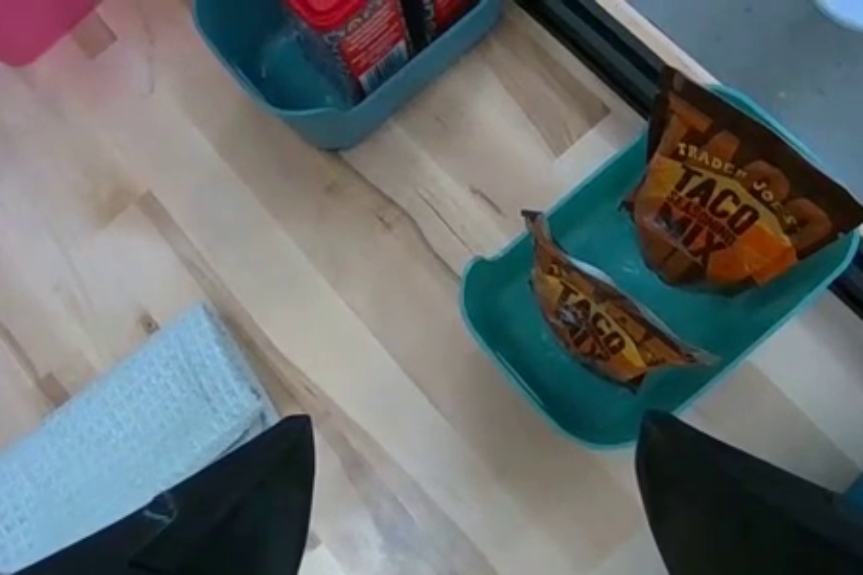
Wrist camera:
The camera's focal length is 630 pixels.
Operator: Would moving the gripper 30 centimeters in its pointing direction leave it still before the brown packet at pixel (737, 207)? Answer yes or no.
Robot: no
Operator: What vertical offset, in the gripper frame, lies between the small teal tray at pixel (248, 29) and the gripper's approach axis? Use centimetres. A rough figure will do.
Robot: 10 centimeters up
Operator: After a 10 centimeters push forward along its pointing axis, is the end effector still shy of the small teal tray at pixel (248, 29)? Answer yes or no.
Robot: yes
